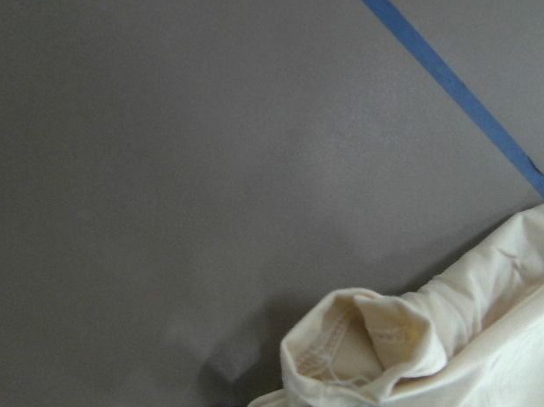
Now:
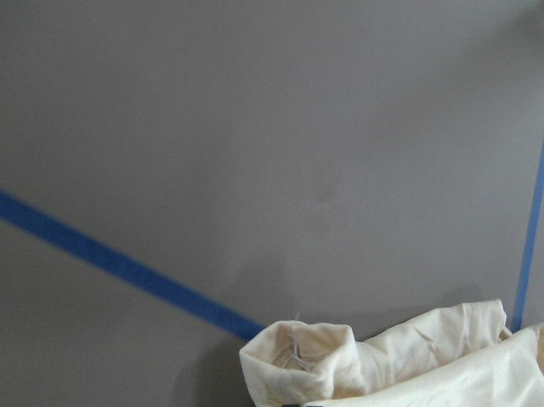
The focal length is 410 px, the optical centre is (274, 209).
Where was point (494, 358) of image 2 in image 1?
out of view
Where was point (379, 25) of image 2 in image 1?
out of view
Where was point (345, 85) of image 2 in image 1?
out of view
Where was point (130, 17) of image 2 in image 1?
out of view
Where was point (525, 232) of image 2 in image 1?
out of view
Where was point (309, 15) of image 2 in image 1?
out of view
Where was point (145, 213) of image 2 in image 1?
out of view
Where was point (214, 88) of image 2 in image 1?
out of view
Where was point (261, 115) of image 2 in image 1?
out of view
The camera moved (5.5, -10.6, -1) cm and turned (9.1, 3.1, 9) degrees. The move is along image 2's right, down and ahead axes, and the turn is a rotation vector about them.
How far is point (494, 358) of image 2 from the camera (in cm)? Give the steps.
Same point in image 1: out of view, so can't triangulate
Estimated depth ~ 25.7 cm
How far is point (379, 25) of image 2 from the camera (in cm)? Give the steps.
Same point in image 1: out of view, so can't triangulate
Estimated depth ~ 28.8 cm
